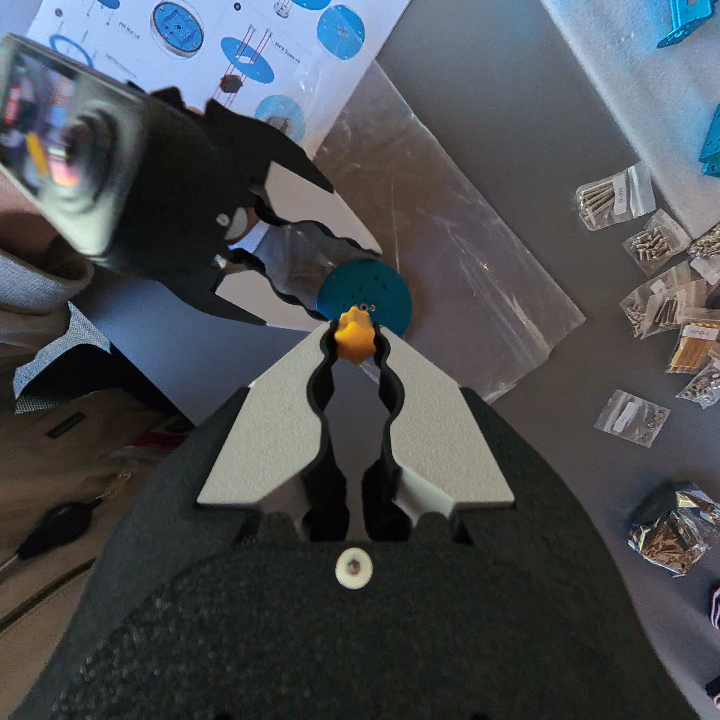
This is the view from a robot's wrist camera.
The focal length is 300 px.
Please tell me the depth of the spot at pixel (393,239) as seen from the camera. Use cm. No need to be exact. about 25 centimeters
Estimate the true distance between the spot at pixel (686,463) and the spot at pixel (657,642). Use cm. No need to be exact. about 20 centimeters
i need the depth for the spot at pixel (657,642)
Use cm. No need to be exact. about 32 centimeters
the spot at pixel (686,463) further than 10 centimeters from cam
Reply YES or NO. YES
